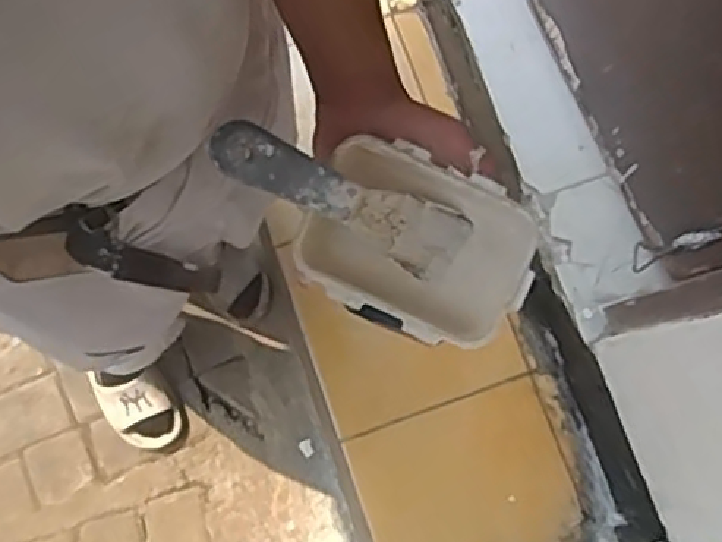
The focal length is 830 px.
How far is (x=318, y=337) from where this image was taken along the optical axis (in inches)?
47.97

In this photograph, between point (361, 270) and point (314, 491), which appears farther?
point (314, 491)

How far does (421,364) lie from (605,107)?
447 mm

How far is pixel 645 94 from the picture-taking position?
93.1 centimetres

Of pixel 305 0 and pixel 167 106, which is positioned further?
pixel 305 0

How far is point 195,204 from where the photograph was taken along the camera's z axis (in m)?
0.603

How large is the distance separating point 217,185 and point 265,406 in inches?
36.36

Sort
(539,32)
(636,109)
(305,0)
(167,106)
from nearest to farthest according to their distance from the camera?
(167,106)
(305,0)
(636,109)
(539,32)

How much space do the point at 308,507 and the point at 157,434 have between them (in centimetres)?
28.3

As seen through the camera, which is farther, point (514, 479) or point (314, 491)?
point (314, 491)

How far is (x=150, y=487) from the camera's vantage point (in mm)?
1416

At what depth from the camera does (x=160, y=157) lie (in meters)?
0.436

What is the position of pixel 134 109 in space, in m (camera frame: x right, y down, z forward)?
(-0.107, -0.076, 0.383)

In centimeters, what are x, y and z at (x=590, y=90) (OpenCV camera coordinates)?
(29.7, -23.5, 106.6)

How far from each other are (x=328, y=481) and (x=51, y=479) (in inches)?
18.19

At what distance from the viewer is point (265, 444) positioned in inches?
57.28

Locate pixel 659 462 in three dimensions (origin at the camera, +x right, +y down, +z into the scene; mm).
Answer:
(359, 227, 1033)

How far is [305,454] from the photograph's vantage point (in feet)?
4.785

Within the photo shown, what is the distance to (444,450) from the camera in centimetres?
121.1

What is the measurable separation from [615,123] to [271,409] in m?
0.768

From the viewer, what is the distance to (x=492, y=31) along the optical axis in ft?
3.751

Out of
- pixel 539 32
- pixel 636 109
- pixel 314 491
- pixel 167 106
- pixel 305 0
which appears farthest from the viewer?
pixel 314 491

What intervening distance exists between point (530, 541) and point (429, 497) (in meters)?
0.151
